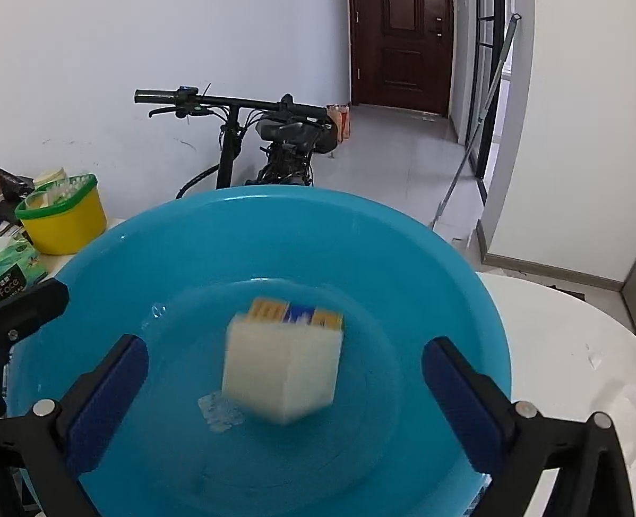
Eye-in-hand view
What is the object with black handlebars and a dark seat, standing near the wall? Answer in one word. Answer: Bicycle
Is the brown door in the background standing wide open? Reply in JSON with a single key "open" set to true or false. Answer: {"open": false}
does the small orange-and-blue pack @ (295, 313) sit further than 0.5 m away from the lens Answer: Nope.
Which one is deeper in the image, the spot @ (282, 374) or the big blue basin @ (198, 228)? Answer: The big blue basin.
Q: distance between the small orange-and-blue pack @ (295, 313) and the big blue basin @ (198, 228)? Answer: 0.152 m.
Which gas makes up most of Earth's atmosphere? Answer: Nitrogen
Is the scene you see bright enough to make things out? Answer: Yes, the room is evenly and brightly lit, so things are easy to make out.
